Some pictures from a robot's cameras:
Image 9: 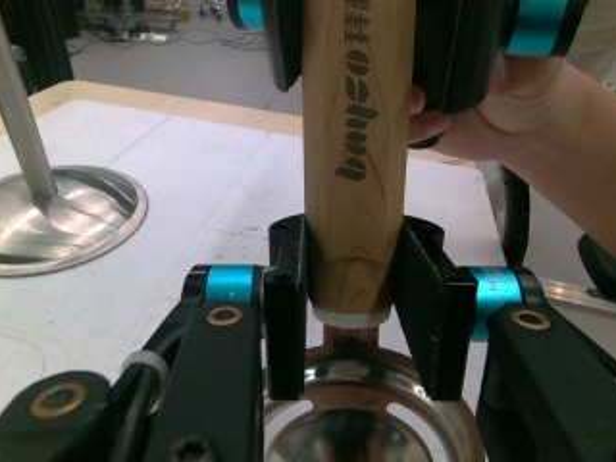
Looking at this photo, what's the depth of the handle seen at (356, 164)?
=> 8.1 cm
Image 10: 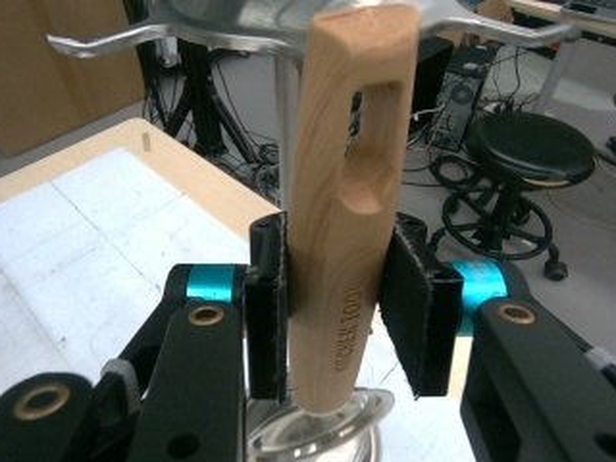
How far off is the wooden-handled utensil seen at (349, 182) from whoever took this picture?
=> 8.5 cm
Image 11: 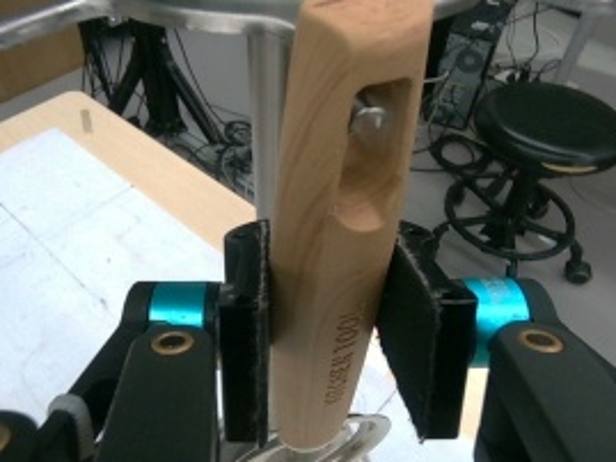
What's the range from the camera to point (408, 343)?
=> 8.6 cm
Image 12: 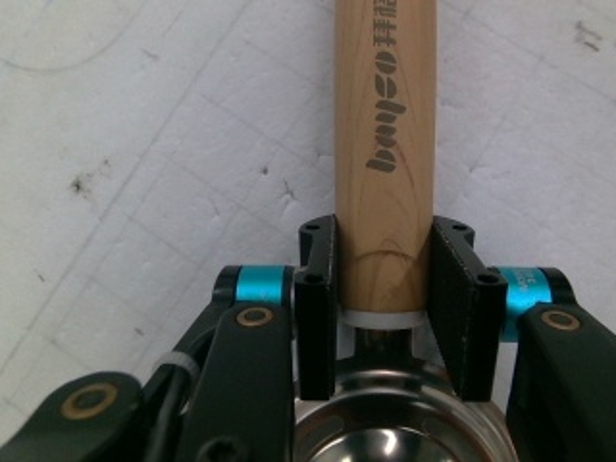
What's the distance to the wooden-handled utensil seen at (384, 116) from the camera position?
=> 8.1 cm
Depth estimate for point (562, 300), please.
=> 6.9 cm
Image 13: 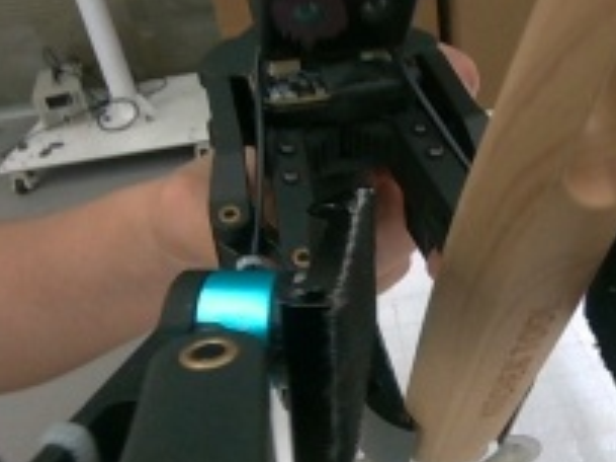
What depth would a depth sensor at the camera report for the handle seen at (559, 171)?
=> 7.2 cm
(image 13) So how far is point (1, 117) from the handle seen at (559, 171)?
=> 322.4 cm
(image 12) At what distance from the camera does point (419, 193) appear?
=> 8.3 cm
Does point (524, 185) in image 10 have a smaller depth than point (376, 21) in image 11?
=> Nope
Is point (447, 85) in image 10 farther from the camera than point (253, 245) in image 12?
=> Yep
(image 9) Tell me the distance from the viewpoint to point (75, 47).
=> 269.3 cm
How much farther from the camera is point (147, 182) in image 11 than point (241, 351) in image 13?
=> 57.0 cm
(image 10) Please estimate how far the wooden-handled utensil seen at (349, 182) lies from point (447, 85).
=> 170.6 cm
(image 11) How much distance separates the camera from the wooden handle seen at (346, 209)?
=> 8.4 cm
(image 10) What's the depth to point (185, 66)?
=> 147.4 cm
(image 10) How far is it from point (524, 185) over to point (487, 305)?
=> 108.5 cm
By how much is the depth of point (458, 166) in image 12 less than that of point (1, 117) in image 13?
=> 287.7 cm
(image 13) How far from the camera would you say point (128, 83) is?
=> 274.8 cm
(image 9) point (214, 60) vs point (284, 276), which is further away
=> Point (214, 60)
